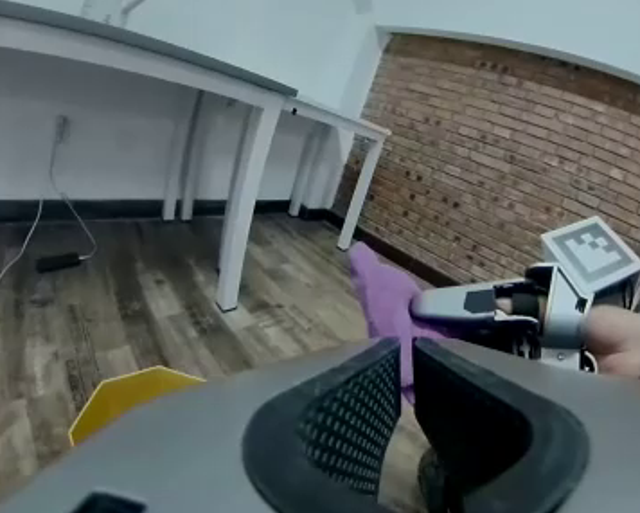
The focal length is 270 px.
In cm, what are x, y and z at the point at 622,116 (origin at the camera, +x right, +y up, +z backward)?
(137.0, 62.5, -62.9)

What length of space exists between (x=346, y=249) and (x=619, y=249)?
1564 millimetres

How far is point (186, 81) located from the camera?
52.8 centimetres

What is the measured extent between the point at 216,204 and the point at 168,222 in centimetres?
28.9

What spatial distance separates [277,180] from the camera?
1759mm

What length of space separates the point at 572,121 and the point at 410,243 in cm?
114.8

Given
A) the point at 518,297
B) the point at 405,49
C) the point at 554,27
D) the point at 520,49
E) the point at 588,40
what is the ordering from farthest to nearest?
the point at 405,49 → the point at 520,49 → the point at 554,27 → the point at 588,40 → the point at 518,297

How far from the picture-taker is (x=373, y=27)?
1383 mm

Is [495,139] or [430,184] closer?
[495,139]

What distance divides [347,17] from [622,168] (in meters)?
1.783

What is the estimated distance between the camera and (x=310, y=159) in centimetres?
174.9

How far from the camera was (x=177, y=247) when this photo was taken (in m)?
1.230

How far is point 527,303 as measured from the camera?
0.164 metres

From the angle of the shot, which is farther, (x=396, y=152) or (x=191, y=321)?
(x=396, y=152)

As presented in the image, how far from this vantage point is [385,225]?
5.546ft

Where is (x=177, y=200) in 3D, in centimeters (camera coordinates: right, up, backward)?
(-75.1, 26.3, -140.4)

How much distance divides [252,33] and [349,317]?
4.585 feet

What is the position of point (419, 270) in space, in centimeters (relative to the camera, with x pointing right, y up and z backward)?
(58.7, -9.9, -156.0)

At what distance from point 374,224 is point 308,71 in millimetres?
1035

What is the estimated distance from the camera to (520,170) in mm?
1058

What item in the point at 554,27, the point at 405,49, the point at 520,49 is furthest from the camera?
the point at 405,49

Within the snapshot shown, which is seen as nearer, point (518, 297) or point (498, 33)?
point (518, 297)

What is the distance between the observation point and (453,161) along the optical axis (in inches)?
51.28
